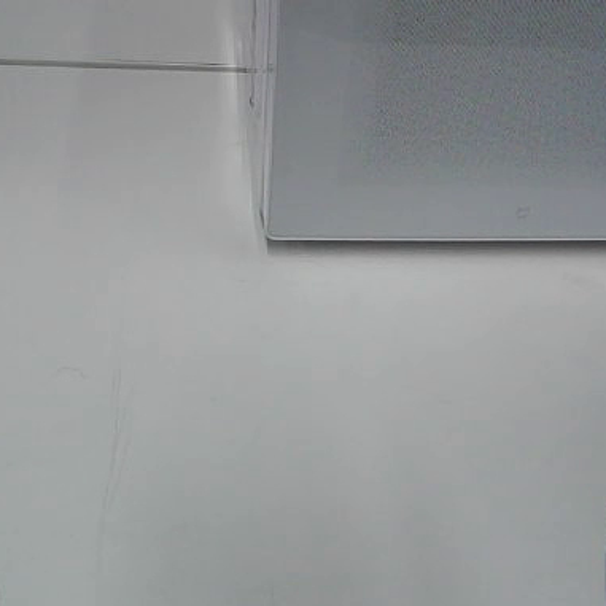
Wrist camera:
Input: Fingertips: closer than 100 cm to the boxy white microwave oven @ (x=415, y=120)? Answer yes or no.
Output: yes
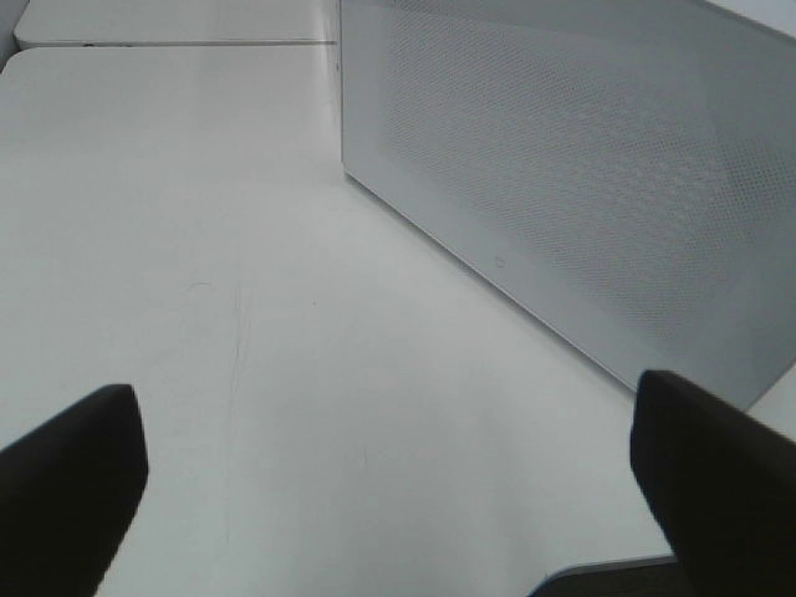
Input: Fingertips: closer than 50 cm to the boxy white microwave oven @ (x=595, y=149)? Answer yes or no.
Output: yes
